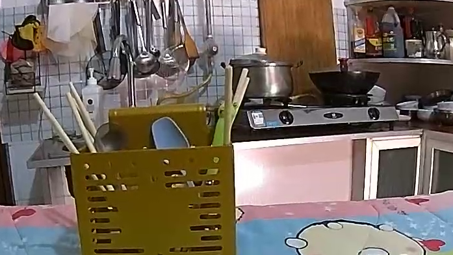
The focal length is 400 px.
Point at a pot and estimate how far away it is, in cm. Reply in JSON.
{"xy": [268, 76], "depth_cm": 145.6}
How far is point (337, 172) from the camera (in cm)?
147.9
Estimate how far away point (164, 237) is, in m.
0.376
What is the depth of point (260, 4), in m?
1.794
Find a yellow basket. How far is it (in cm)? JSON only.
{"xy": [153, 211], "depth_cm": 37.2}
